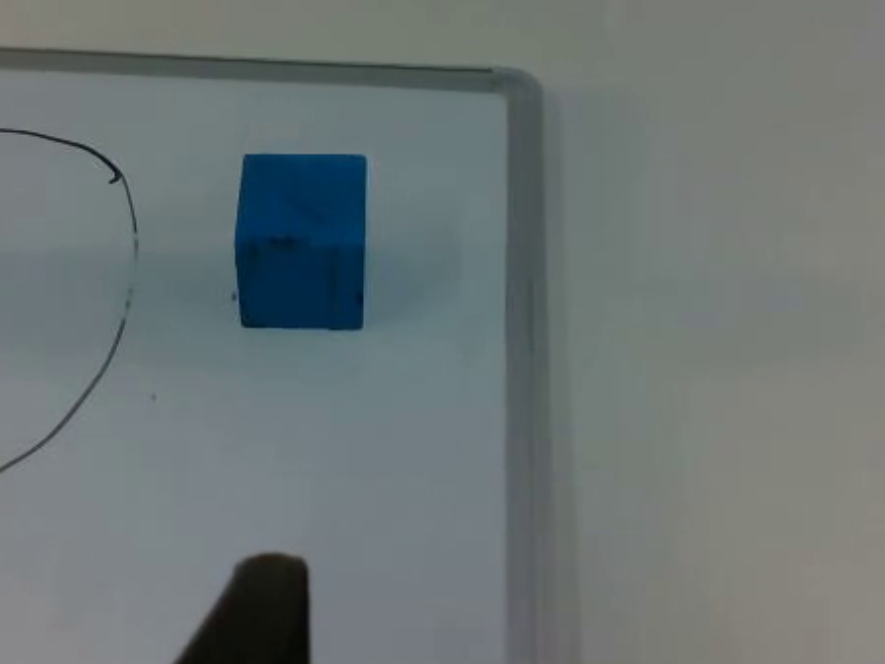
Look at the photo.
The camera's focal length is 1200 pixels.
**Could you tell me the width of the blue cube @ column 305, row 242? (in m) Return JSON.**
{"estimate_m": 0.048}

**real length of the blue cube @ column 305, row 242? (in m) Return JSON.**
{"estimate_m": 0.067}

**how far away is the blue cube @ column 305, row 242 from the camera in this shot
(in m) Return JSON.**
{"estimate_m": 0.438}

